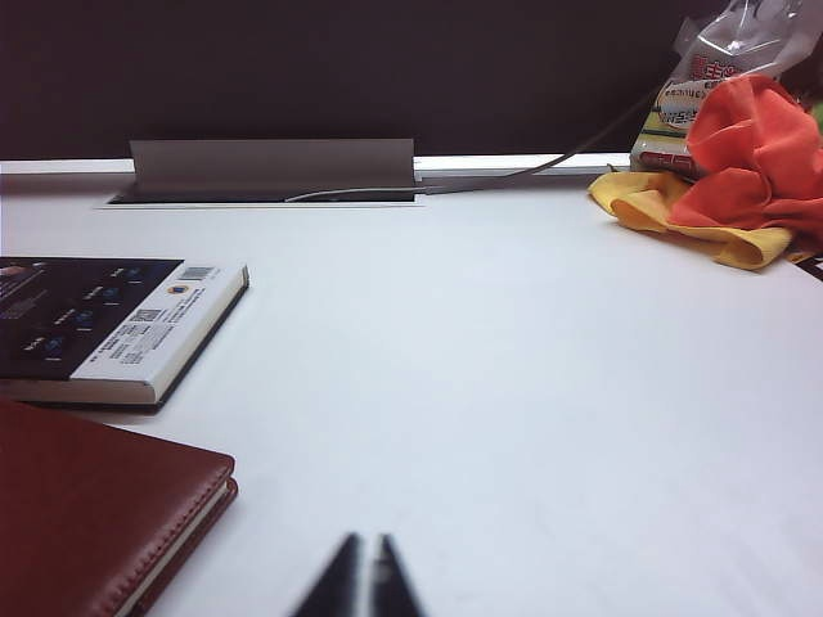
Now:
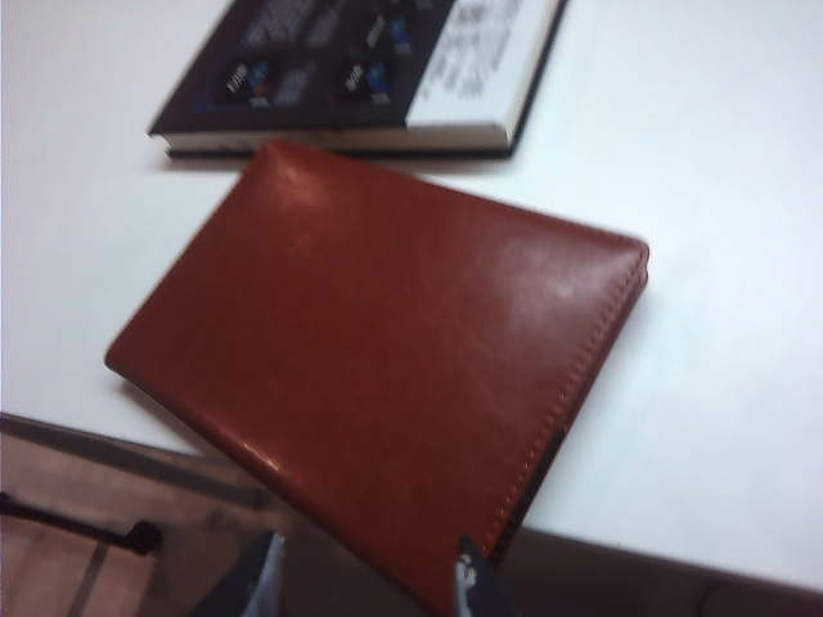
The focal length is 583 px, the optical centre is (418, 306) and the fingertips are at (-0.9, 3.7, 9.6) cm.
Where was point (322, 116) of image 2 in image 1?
out of view
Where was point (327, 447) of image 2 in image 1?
out of view
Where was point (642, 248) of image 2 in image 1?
[230, 462]
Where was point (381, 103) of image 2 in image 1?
[52, 362]
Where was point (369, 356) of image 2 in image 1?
out of view
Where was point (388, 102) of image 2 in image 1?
[60, 362]
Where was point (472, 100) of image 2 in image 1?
[130, 366]
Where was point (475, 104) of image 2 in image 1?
[131, 368]
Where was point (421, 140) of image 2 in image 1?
[80, 388]
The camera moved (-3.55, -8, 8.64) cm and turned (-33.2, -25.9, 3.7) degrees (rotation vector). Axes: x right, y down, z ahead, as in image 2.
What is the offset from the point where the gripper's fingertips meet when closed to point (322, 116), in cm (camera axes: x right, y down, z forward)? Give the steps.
Same point in image 1: out of view, so can't triangulate
Estimated depth ~ 31.7 cm
Right of the camera = (x - centre x) * depth / focal length = (322 - 418) * 31.7 / 583 = -5.2 cm
Down from the camera = (y - centre y) * depth / focal length = (116 - 306) * 31.7 / 583 = -10.3 cm
Offset = (right, down, depth) - fingertips = (-5.2, -10.3, 31.7) - (-0.9, 3.7, 9.6) = (-4.3, -14.0, 22.1) cm
Between the fingers? no
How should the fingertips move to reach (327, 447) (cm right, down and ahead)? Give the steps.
Same point in image 1: out of view, so can't triangulate
Estimated depth ~ 22.0 cm
Right of the camera = (x - centre x) * depth / focal length = (327 - 418) * 22.0 / 583 = -3.4 cm
Down from the camera = (y - centre y) * depth / focal length = (447 - 306) * 22.0 / 583 = 5.3 cm
Offset = (right, down, depth) - fingertips = (-3.4, 5.3, 22.0) - (-0.9, 3.7, 9.6) = (-2.5, 1.6, 12.4) cm
Between the fingers? no
